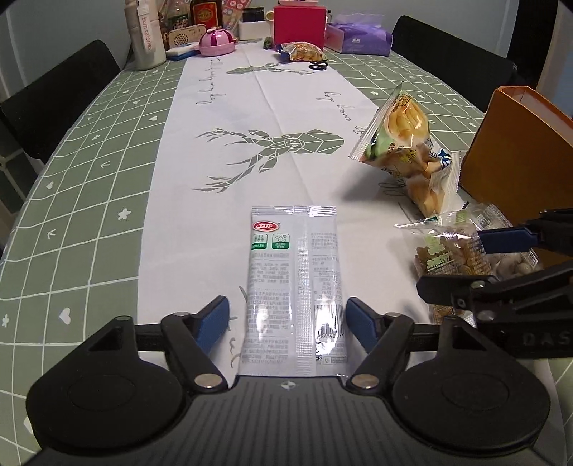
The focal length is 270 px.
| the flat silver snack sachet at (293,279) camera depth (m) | 0.160 |
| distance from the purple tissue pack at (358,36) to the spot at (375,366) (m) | 0.671 |
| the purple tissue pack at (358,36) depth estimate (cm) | 47.7 |
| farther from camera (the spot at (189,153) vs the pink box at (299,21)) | pink box at (299,21) |
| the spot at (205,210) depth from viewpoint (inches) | 8.2 |
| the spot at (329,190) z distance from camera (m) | 0.222 |
